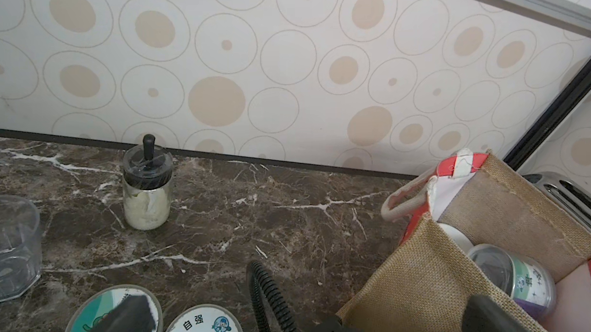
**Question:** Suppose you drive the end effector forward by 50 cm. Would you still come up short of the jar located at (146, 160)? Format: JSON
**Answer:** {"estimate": false}

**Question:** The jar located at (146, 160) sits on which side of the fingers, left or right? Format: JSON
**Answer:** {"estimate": "left"}

